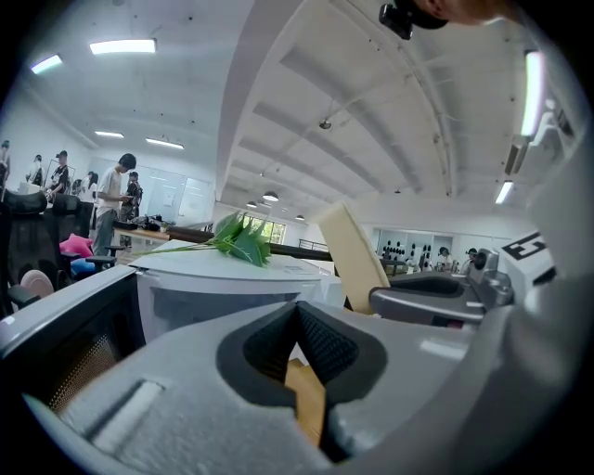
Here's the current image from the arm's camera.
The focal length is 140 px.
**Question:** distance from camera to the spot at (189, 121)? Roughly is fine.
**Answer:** 8 feet

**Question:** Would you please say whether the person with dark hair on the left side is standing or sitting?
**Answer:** The person is standing.

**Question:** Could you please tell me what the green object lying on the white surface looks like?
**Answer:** It looks like a leafy sprig with a long thin stem.

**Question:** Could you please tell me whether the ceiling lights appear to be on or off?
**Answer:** They are on.

